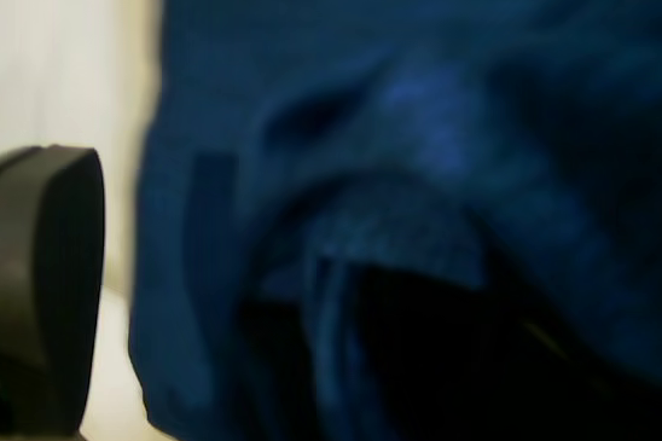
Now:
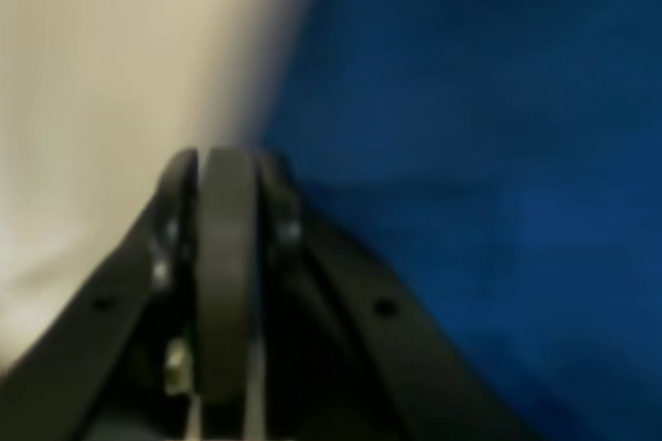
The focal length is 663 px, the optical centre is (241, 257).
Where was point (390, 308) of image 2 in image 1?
on the gripper
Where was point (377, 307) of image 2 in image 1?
on the gripper
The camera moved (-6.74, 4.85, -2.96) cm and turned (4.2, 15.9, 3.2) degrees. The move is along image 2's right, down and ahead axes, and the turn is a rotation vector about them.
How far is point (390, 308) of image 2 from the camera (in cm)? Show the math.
In image 1: it moves with the camera, so can't triangulate
Depth by eye ≈ 8.2 cm
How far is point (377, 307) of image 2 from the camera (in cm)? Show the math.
In image 1: it moves with the camera, so can't triangulate
Depth by eye ≈ 8.2 cm
